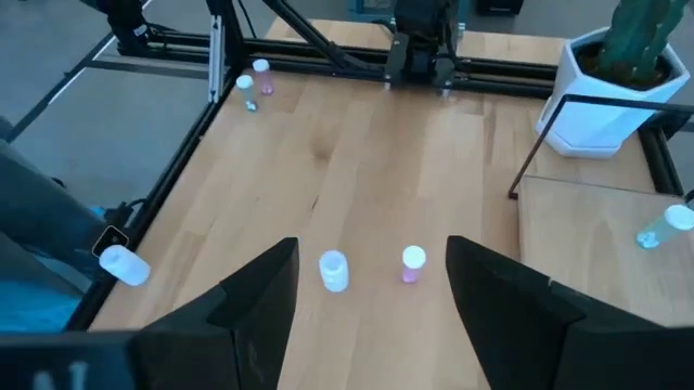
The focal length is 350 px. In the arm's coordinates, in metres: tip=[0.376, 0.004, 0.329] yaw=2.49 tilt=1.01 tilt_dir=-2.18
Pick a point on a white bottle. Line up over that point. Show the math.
White bottle: at (124, 264)
Going straight down, the gripper lands: below the image
Gap right in the image: about -0.306 m
Gap up in the image: about 0.135 m
Image right, in the arm's axes = (cos(yaw), sin(yaw)) = (cos(2.49), sin(2.49)) = (-0.795, 0.606)
Image up, in the arm's axes = (-sin(yaw), cos(yaw)) = (-0.606, -0.795)
Move = gap right * image right + gap up * image up = -0.306 * (-0.795, 0.606) + 0.135 * (-0.606, -0.795) = (0.161, -0.293) m
New position = tip + move = (0.376, 0.004) + (0.161, -0.293) = (0.537, -0.289) m
Distance to move = sqrt(0.161^2 + (-0.293)^2) = 0.334 m
Already lined up (within 0.02 m)? 0.334 >= 0.02, so no
